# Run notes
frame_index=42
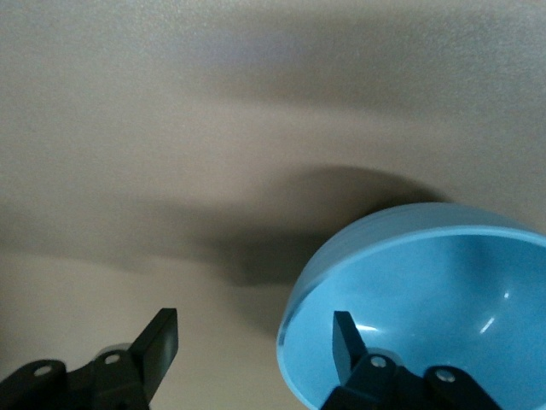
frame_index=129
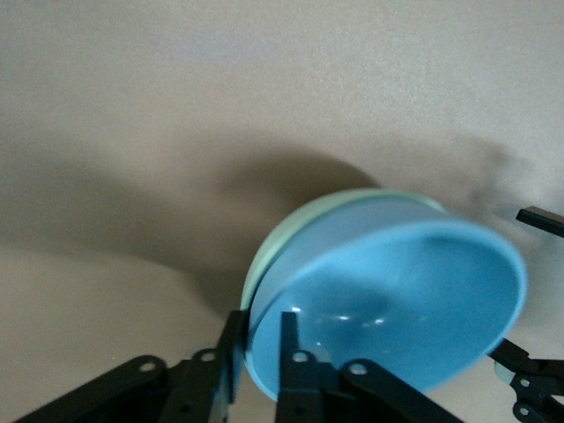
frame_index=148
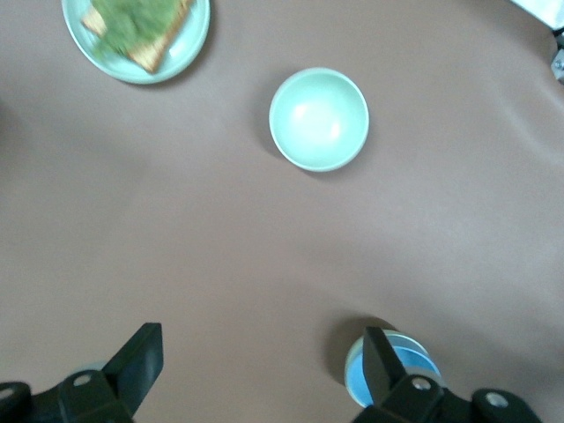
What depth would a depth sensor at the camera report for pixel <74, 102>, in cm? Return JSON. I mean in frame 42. {"result_cm": 15.2}
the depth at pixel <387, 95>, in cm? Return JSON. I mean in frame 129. {"result_cm": 18.9}
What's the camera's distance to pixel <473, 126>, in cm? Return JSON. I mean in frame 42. {"result_cm": 14.7}
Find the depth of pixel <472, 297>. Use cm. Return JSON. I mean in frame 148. {"result_cm": 56.8}
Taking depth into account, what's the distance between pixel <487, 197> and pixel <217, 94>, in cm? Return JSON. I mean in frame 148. {"result_cm": 45.3}
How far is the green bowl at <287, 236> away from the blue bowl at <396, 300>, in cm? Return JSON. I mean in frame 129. {"result_cm": 8.2}
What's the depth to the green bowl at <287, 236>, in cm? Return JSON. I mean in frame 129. {"result_cm": 16.5}
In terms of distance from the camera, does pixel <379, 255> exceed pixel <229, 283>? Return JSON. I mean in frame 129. {"result": false}
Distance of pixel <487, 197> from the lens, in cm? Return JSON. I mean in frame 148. {"result_cm": 54.3}
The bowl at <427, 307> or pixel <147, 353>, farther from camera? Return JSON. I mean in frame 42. {"result": "bowl at <427, 307>"}
